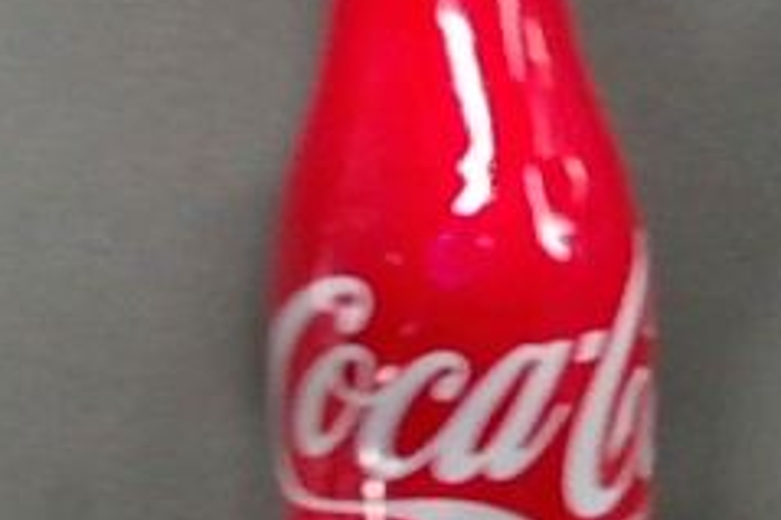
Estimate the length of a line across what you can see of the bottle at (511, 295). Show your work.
True size ≈ 4.6 cm
Edge pixels: (272, 295), (648, 295)
Apparent size = 648 − 272 = 376 px
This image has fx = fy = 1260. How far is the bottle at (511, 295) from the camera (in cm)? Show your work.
Depth = focal length × true size / apparent size = 1260 × 4.6 / 376 = 15.4 cm
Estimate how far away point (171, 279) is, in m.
0.20
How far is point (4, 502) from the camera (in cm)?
20.3
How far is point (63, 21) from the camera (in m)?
0.19
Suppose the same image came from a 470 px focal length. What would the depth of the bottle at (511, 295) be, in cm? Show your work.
Depth = focal length × true size / apparent size = 470 × 4.6 / 376 = 5.8 cm
